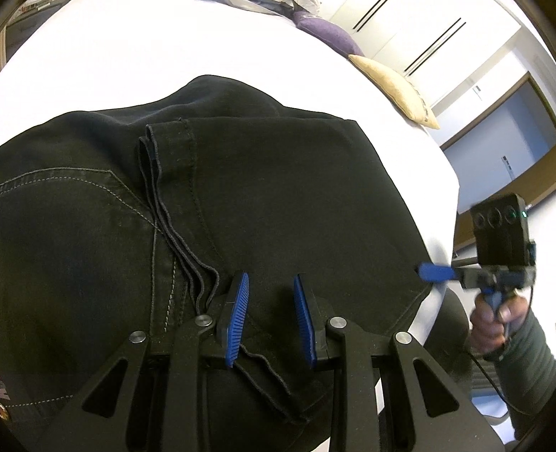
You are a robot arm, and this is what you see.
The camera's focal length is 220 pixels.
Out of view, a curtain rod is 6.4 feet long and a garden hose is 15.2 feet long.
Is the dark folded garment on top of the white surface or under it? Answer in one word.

On

What's the as-the-crow-flies distance from the point at pixel (162, 165) to the tan cushion at pixel (394, 87)?

38.3 in.

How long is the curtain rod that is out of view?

The curtain rod is 6.4 feet long.

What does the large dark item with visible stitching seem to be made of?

It seems to be made of dark denim fabric.

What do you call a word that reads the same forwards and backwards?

A palindrome

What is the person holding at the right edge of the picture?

It is a black hand-held device with a blue-tipped finger.

